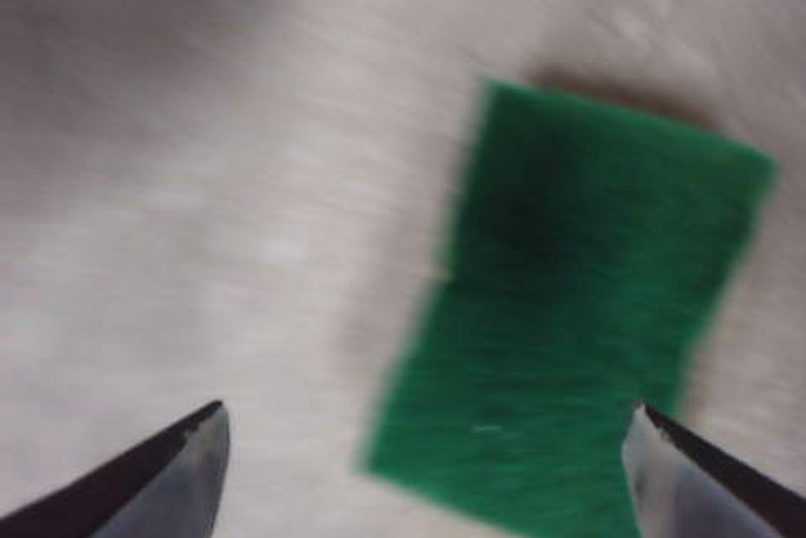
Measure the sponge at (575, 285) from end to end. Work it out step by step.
True size ≈ 10.1 cm
Endpoints: (492, 524), (637, 113)
Size in the image = √((637 - 492)² + (524 - 113)²) = 436 px
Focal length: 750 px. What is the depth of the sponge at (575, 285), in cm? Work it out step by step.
Depth = focal length × true size / size in the image = 750 × 10.1 / 436 = 17.4 cm
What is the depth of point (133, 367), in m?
0.232
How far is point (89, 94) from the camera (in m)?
0.233
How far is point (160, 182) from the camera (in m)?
0.230
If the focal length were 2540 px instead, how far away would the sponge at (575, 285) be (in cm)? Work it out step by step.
Depth = focal length × true size / size in the image = 2540 × 10.1 / 436 = 58.8 cm
